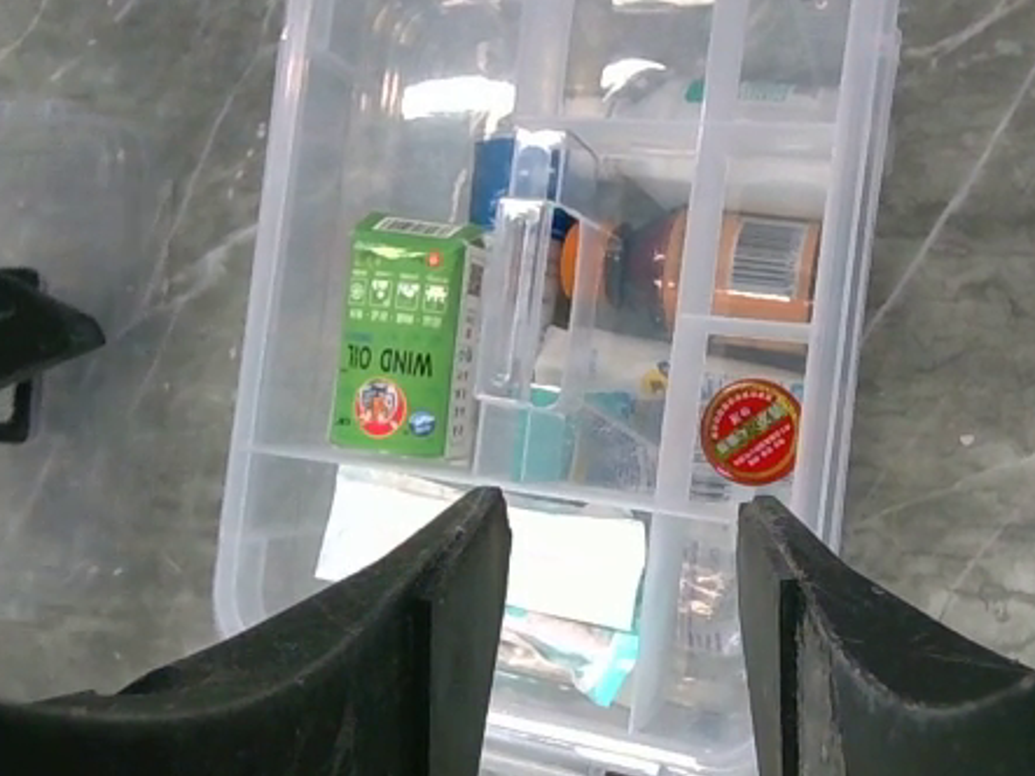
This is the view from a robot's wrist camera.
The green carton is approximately 1.4 inches in width.
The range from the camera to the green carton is 9.2 inches.
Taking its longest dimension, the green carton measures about 2.4 inches.
